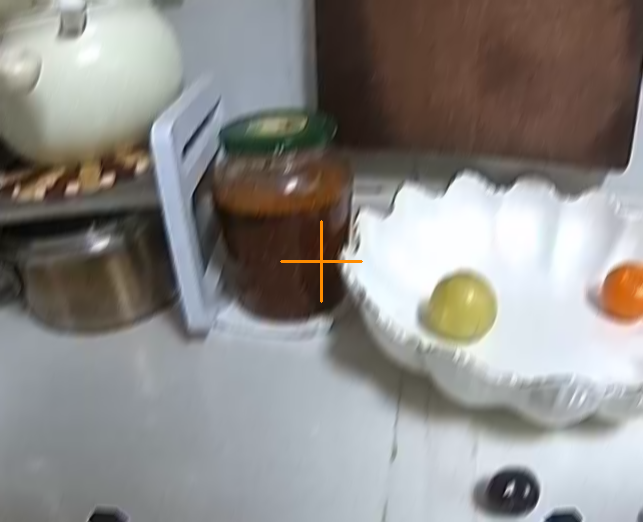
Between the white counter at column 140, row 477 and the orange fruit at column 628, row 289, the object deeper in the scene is the orange fruit.
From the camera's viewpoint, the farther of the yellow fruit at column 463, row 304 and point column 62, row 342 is point column 62, row 342.
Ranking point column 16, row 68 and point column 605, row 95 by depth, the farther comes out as point column 605, row 95.
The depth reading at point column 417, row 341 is 33 cm.
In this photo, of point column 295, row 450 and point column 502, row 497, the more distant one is point column 295, row 450.
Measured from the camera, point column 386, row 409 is 38 cm away.
